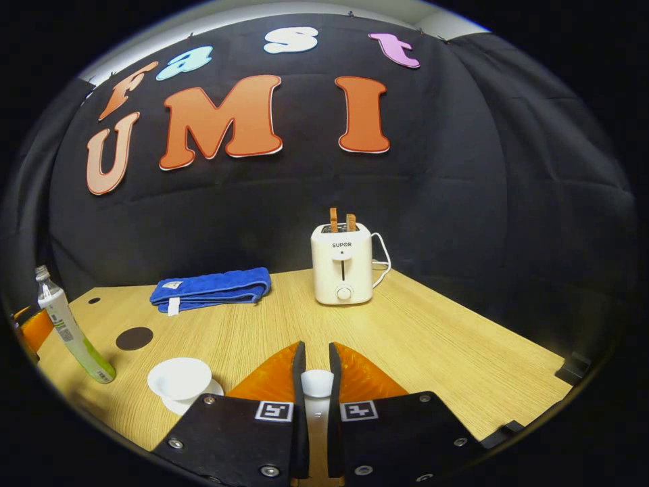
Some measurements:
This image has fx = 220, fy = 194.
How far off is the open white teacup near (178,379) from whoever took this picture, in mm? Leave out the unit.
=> 139
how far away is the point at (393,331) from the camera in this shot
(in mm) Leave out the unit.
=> 316
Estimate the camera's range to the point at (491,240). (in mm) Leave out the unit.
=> 526
